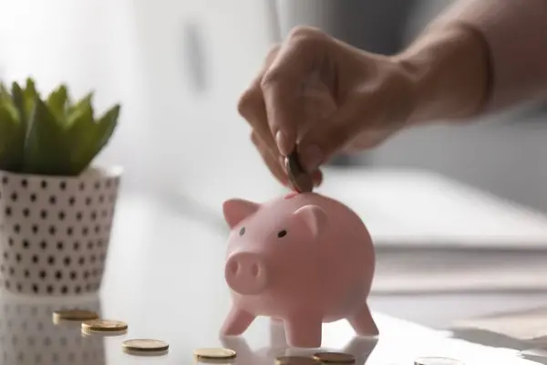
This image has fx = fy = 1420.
The actual length of the gold coin at <104, 326> is close to 2 cm.
Measured across, the pink piggy bank comes to 8 cm.
The segment joining the gold coin at <104, 326> and the coin held in fingers at <298, 174> has a length of 13 cm.
